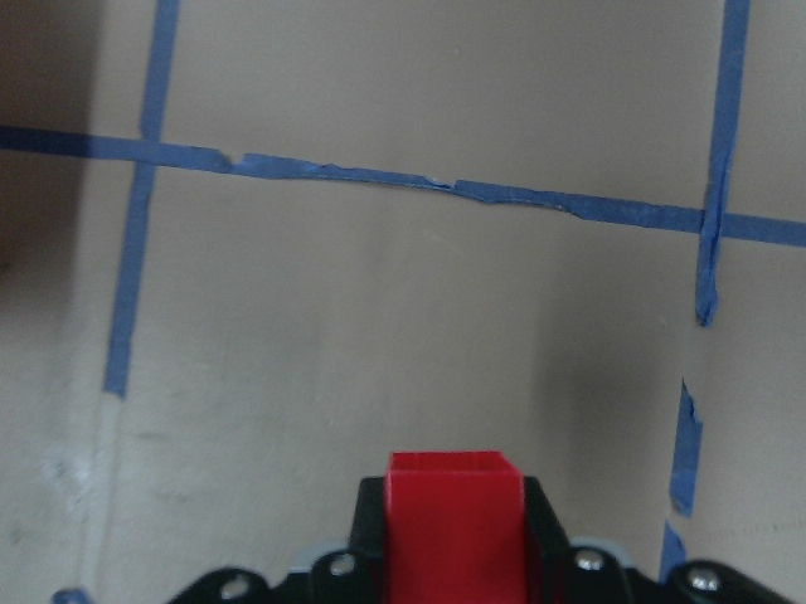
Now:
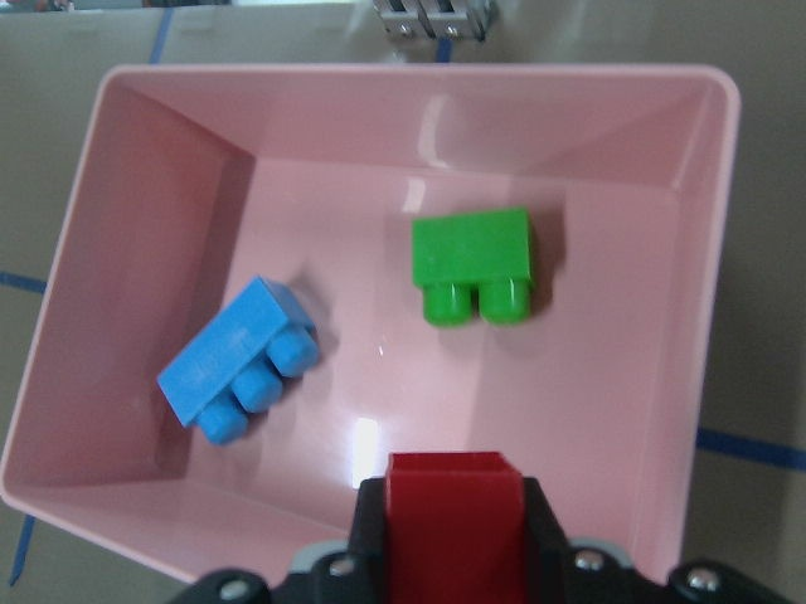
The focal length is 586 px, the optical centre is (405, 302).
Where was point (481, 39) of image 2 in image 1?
out of view
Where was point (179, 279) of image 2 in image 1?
out of view
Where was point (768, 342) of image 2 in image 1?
[79, 28]
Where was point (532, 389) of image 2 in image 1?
out of view
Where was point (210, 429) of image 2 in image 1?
out of view
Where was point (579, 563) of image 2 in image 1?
on the gripper
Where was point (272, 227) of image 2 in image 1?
out of view
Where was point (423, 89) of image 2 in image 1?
out of view
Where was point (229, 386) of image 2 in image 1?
out of view
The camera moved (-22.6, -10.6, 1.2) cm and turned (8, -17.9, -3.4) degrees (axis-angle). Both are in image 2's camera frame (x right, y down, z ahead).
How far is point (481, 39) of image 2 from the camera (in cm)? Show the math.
Same point in image 1: out of view, so can't triangulate
Estimated depth ≈ 36.4 cm
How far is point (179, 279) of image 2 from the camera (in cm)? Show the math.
Same point in image 1: out of view, so can't triangulate
Estimated depth ≈ 39.8 cm
